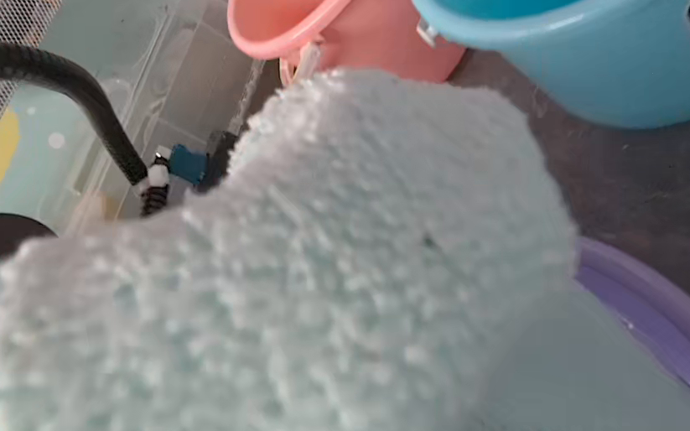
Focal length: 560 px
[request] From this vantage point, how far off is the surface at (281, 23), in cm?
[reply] 60.3 centimeters.
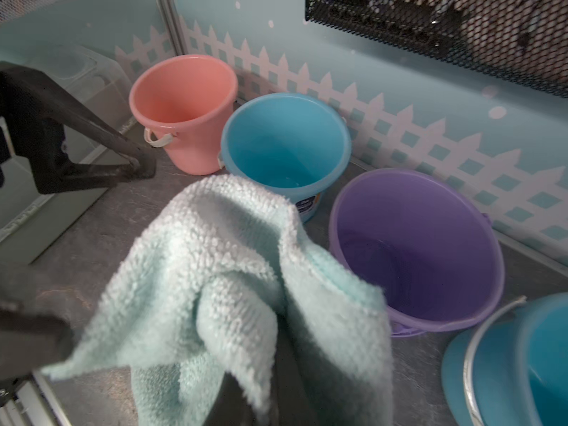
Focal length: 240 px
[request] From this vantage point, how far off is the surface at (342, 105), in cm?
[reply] 58.7 centimeters.
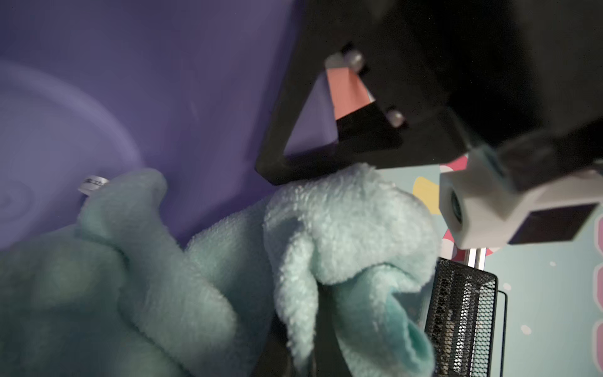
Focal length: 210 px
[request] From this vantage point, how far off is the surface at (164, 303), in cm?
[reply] 7.7 centimeters.
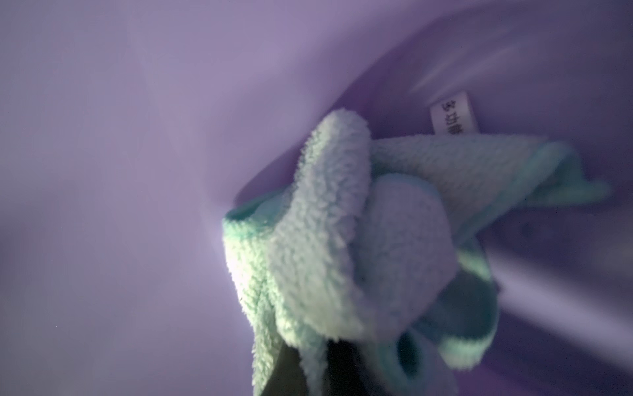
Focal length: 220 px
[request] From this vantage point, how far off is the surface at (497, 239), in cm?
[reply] 10.3 centimeters.
